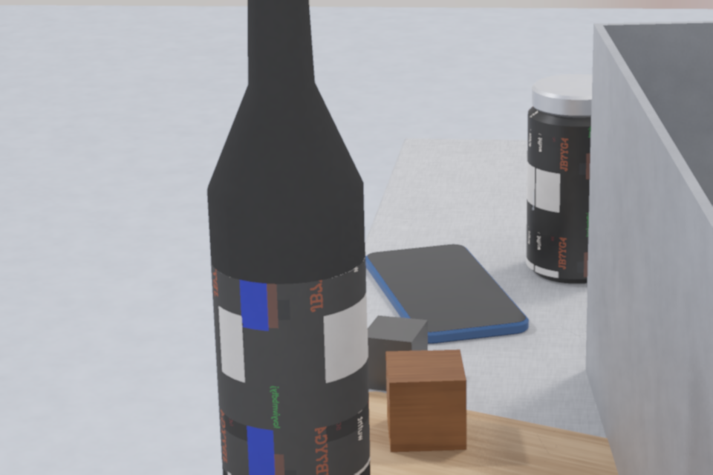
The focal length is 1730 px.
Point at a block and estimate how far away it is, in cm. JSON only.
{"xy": [426, 401], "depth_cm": 96.6}
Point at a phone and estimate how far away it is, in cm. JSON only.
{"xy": [446, 292], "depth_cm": 118.6}
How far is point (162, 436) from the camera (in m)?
2.661
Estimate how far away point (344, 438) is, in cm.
85.1
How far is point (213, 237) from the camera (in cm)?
82.9
